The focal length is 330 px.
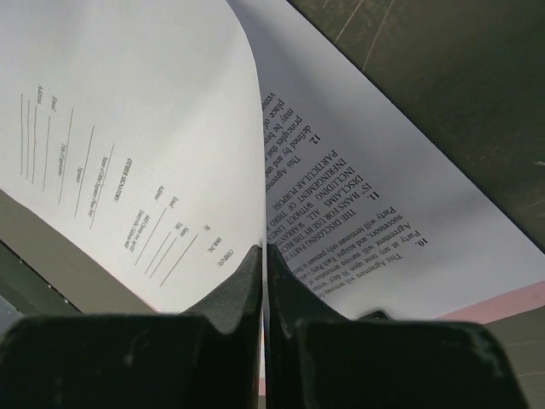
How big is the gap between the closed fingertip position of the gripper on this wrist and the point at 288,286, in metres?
0.053

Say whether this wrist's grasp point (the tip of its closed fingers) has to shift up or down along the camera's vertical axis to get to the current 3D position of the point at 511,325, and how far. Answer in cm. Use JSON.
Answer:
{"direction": "down", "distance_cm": 2.7}

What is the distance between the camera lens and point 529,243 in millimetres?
112

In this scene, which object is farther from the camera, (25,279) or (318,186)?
(25,279)

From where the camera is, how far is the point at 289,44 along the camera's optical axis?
0.108 metres

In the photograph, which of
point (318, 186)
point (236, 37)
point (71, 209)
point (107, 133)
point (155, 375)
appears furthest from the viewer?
point (71, 209)

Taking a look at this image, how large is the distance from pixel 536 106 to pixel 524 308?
0.259 feet

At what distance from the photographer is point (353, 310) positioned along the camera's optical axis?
166 mm

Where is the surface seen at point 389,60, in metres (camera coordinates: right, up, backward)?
(0.035, 0.044, -0.099)

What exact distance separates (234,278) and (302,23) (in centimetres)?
8.2

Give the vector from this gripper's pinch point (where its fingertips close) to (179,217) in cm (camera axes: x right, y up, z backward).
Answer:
(-4.7, 1.5, -3.1)

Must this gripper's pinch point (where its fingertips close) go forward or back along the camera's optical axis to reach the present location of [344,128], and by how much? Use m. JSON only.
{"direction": "back", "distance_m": 0.033}

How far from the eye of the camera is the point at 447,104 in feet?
0.327

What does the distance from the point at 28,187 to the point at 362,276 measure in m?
0.230

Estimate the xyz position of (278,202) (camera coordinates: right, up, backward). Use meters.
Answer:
(0.003, 0.002, -0.147)

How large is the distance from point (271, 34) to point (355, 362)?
0.106 m

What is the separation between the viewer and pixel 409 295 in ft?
0.478

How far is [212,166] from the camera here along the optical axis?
0.494 feet

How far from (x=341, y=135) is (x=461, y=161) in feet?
0.131

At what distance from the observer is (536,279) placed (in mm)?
118

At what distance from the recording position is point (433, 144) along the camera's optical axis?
107 millimetres

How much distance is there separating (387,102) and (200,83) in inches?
2.78

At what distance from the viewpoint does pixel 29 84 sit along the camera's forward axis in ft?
0.562

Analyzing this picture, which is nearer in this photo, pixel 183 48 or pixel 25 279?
pixel 183 48

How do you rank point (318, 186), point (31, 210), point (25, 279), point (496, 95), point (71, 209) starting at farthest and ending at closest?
1. point (25, 279)
2. point (31, 210)
3. point (71, 209)
4. point (318, 186)
5. point (496, 95)

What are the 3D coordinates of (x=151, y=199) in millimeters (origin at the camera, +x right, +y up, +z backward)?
(-66, 4, -182)

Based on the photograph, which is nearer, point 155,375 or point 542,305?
point 155,375
